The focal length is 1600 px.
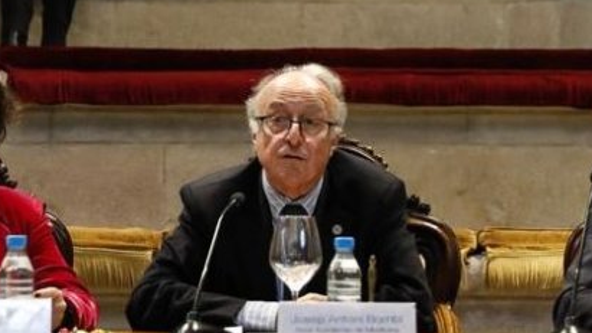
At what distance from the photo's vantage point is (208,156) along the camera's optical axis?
5139 millimetres

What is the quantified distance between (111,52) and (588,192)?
5.16 feet

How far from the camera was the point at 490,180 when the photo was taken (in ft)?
16.7

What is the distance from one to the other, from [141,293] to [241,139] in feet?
6.69

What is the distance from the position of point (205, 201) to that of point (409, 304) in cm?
97

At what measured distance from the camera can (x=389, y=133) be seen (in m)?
5.16

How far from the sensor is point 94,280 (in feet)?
14.7

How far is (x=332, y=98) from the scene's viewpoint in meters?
3.23

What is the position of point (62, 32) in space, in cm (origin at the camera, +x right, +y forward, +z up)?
(-85, 590, 49)

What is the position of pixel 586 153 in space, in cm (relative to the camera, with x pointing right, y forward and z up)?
(92, 506, 4)

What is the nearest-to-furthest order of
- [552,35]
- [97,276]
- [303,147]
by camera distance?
[303,147] < [97,276] < [552,35]

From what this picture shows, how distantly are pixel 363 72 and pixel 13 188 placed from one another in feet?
6.25

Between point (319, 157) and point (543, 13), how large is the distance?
3.19 meters

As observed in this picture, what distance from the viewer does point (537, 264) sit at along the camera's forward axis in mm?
4404

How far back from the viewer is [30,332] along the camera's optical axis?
2353 millimetres

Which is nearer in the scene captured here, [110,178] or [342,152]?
[342,152]

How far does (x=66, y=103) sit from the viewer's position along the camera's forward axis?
507 centimetres

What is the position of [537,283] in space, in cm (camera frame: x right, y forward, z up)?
(66, 439, -32)

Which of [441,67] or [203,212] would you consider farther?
[441,67]

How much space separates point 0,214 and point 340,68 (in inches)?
86.6

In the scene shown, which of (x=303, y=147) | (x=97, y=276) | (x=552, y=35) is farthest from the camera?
(x=552, y=35)

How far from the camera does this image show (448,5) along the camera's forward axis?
6300mm

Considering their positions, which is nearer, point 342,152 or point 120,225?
point 342,152
